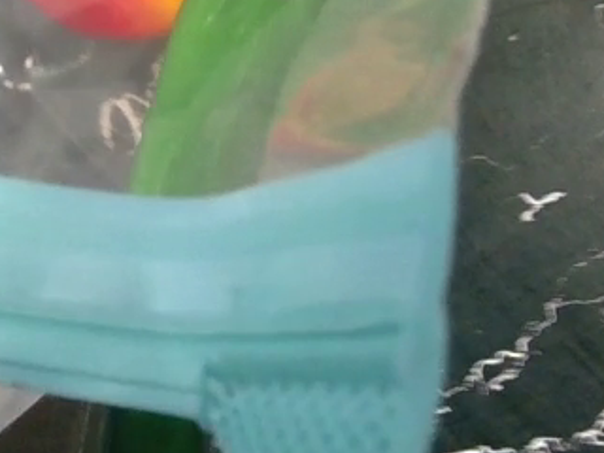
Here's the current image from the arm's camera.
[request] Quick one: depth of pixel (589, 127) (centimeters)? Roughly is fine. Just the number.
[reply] 25
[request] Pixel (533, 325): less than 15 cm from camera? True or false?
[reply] false
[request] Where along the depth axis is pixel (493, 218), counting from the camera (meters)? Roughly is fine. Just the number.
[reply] 0.28
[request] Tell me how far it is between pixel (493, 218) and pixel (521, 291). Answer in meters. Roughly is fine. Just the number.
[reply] 0.03
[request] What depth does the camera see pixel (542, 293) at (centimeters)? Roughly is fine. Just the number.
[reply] 29
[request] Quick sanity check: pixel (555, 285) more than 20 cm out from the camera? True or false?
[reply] true
